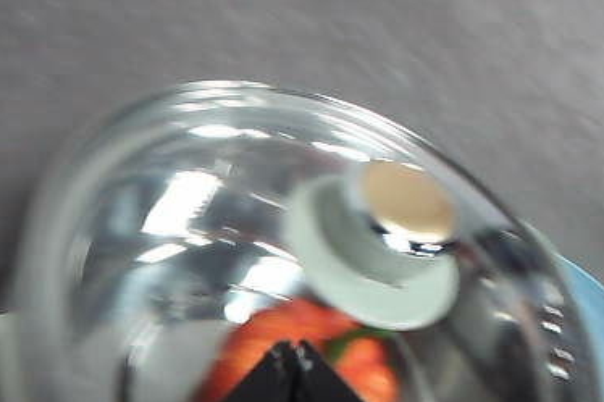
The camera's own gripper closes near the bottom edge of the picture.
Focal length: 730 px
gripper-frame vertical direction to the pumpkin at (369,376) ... Down
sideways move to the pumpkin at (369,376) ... Right by 0.03 metres
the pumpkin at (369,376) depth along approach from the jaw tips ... 0.16 metres
